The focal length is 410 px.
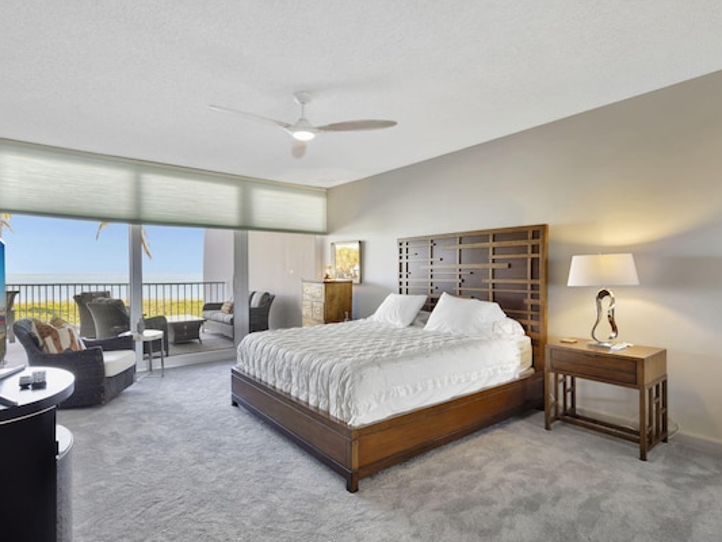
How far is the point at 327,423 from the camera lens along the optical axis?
2.89 meters

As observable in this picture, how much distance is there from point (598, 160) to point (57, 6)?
4.13 meters

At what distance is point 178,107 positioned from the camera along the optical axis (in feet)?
12.4

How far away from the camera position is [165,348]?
6.09 meters

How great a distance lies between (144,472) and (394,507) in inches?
70.9

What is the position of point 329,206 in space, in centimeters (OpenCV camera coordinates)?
(-54, -116, 739)

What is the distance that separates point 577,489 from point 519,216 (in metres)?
2.70

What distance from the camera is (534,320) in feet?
13.5

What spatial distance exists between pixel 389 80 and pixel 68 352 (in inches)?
159

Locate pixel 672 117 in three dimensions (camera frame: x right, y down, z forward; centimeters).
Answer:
(254, -125, 320)

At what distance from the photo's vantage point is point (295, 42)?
268 cm

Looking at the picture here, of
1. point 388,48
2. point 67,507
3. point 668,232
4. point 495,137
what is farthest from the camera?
point 495,137

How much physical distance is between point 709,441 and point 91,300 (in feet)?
22.2

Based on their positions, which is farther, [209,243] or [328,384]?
[209,243]

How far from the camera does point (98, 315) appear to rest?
542 cm

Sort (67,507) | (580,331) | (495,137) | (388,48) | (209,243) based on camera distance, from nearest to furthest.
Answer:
(67,507)
(388,48)
(580,331)
(495,137)
(209,243)

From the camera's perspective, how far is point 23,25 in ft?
8.45

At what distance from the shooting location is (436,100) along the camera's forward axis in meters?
3.56

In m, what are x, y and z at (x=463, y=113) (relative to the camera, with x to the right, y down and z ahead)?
(0.98, -1.49, 3.82)

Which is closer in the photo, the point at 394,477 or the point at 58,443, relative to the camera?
the point at 58,443

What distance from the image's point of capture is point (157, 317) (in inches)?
237

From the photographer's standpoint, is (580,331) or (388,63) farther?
(580,331)

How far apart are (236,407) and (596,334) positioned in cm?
359
